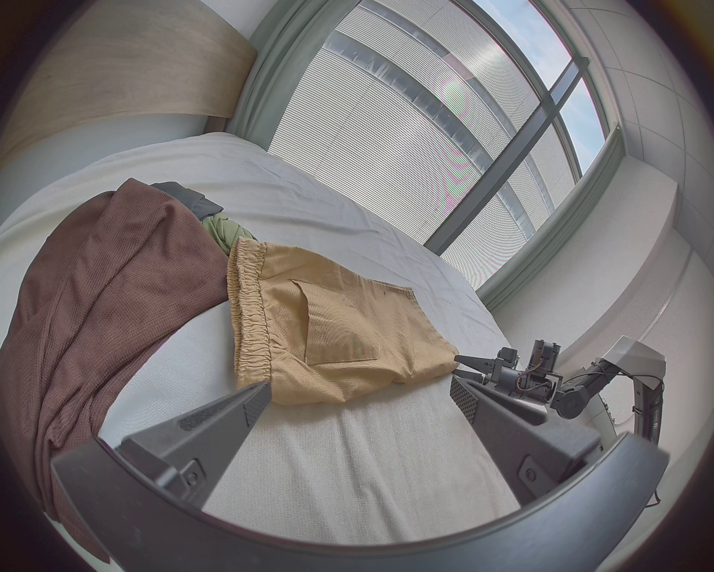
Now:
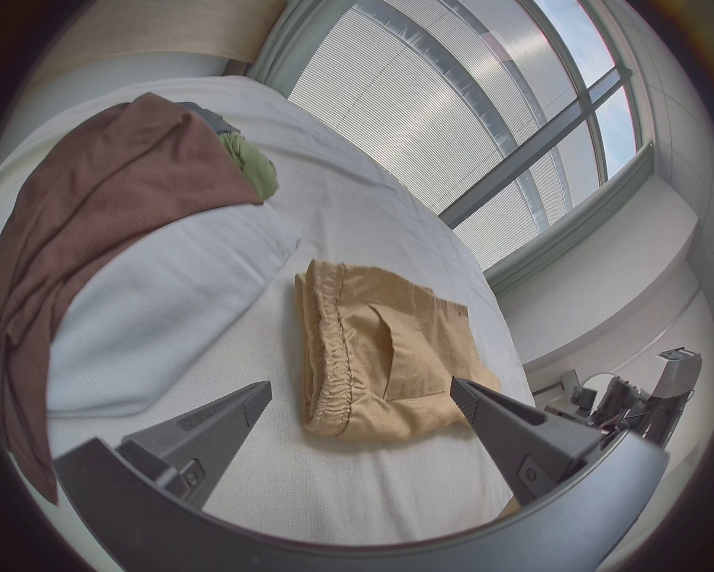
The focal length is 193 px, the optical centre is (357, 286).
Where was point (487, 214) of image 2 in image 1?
[474, 231]
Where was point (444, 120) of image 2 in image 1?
[419, 148]
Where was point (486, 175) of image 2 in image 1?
[467, 193]
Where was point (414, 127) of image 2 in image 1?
[391, 157]
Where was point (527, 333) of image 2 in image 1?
[533, 339]
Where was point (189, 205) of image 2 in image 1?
[187, 309]
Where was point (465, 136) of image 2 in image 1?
[441, 160]
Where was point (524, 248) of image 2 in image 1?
[516, 256]
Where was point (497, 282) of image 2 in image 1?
[496, 294]
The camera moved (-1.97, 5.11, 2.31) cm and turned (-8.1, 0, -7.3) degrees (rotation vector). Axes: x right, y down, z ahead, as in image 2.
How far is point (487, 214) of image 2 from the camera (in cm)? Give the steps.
Same point in image 1: (474, 231)
Lens distortion: too large to triangulate
Depth ≈ 127.0 cm
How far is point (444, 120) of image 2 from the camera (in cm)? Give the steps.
Same point in image 1: (419, 148)
Lens distortion: too large to triangulate
Depth ≈ 86.4 cm
